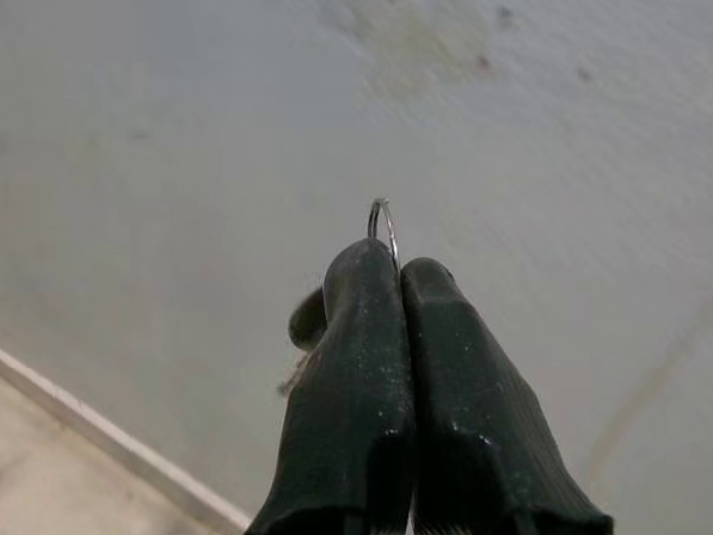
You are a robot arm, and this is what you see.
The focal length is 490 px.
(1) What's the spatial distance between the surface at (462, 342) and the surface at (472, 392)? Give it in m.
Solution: 0.008m or so.
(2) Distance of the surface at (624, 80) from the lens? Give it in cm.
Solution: About 23.5cm from the camera.
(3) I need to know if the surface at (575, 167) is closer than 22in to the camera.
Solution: Yes.
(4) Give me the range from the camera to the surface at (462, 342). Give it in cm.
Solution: Somewhere near 6.6cm.
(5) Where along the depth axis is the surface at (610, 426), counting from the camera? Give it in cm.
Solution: Somewhere near 32.6cm.
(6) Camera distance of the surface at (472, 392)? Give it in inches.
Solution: That's 2.4in.
